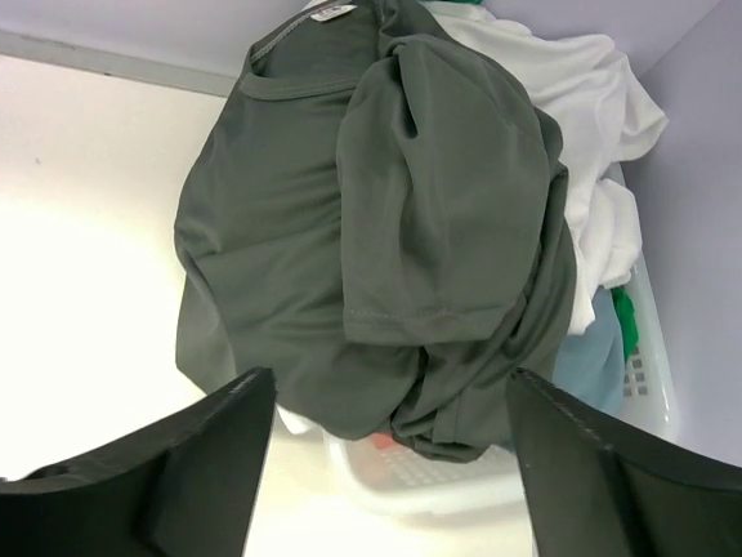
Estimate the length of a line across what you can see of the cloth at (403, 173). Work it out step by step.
Real size ≈ 22.8 cm
Edge pixels: (320, 423), (448, 38)
Size in pixels = √((448 − 320)² + (423 − 38)²) = 406 px
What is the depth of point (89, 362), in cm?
38.2
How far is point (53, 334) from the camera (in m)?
0.381
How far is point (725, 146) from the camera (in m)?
0.362
